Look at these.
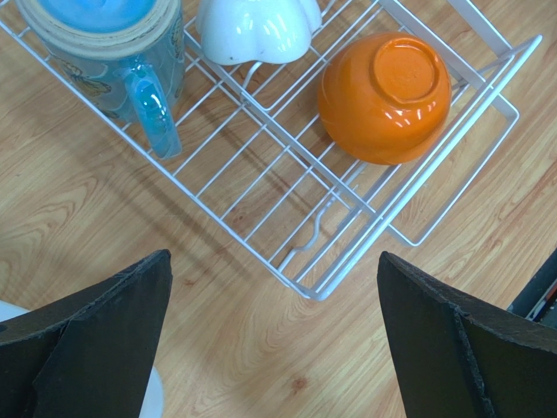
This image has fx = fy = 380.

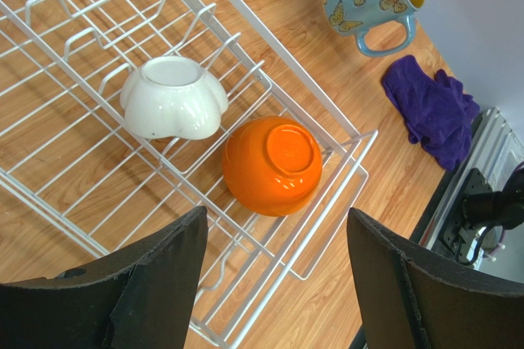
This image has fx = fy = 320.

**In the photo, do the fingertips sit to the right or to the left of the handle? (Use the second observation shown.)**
left

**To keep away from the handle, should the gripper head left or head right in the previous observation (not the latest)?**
right

